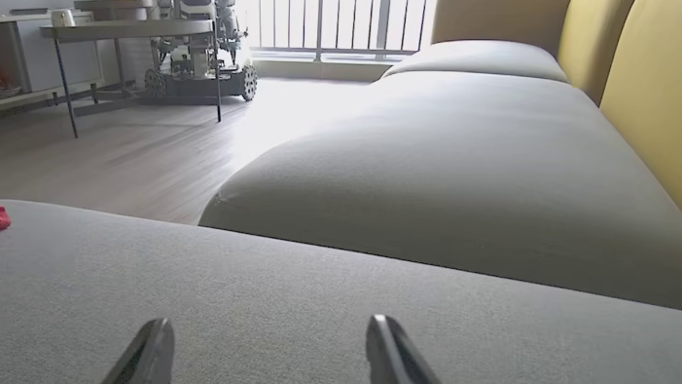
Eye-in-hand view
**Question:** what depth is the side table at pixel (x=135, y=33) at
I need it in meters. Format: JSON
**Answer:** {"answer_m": 2.17}

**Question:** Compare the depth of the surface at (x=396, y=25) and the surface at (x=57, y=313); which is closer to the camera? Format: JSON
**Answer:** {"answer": "surface at (x=57, y=313)"}

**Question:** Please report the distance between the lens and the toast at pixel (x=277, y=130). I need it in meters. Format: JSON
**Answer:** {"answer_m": null}

